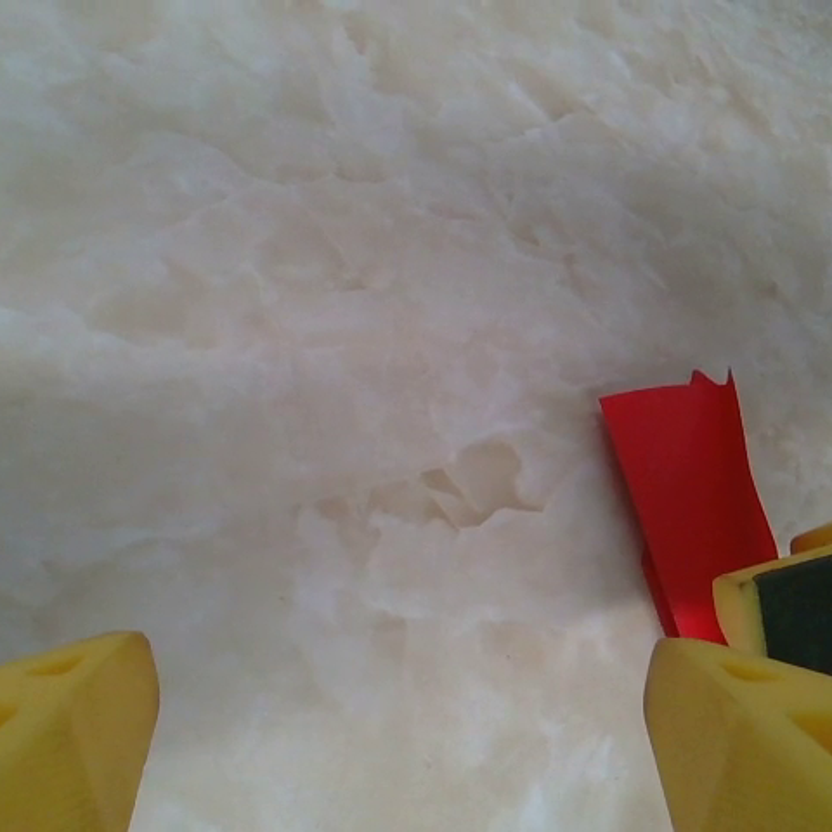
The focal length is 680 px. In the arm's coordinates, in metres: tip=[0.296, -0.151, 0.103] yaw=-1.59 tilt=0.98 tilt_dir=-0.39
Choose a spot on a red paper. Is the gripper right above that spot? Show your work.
Red paper: pixel (678, 441)
Going straight down, the gripper lands at: (228, 696)
Offset right in the picture ≈ 0.160 m
Offset up in the picture ≈ 0.094 m
Picture right, in the arm's axes = (cos(yaw), sin(yaw)) = (cos(-1.59), sin(-1.59)) = (-0.019, -1.000)
Picture up, in the arm's axes = (-sin(yaw), cos(yaw)) = (1.000, -0.019)
Move = offset right * picture right + offset up * picture up = 0.160 * (-0.019, -1.000) + 0.094 * (1.000, -0.019) = (0.091, -0.162) m
New position = tip + move = (0.296, -0.151) + (0.091, -0.162) = (0.387, -0.313) m
Length of the move = sqrt(0.091^2 + (-0.162)^2) = 0.186 m
Lined up (within 0.02 m)? 0.186 >= 0.02, so no
